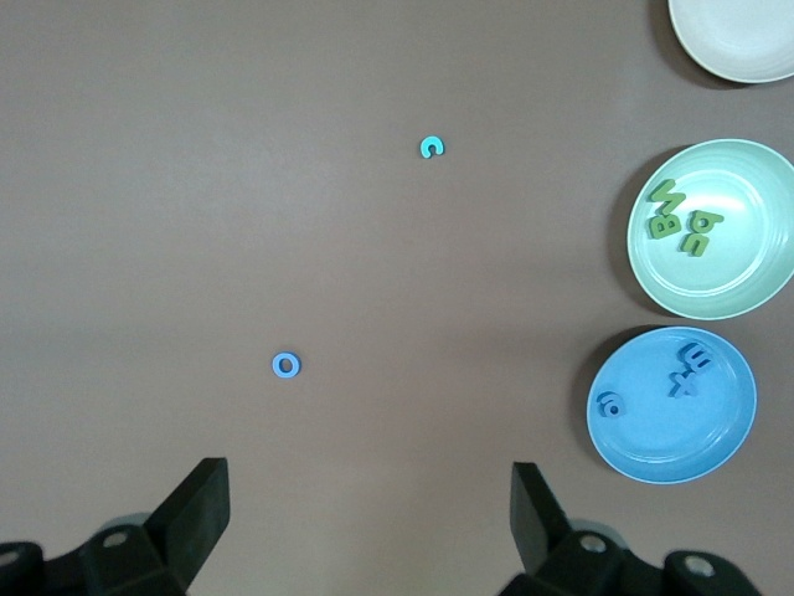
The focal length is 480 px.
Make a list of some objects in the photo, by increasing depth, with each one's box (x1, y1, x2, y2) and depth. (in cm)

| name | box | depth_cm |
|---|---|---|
| white plate | [669, 0, 794, 83] | 51.1 |
| green letter | [650, 179, 686, 215] | 53.4 |
| green letter | [649, 215, 681, 240] | 53.9 |
| green letter | [690, 210, 725, 233] | 53.9 |
| green letter | [681, 233, 708, 257] | 54.4 |
| light green plate | [628, 139, 794, 319] | 54.5 |
| blue plate | [587, 327, 757, 484] | 58.3 |

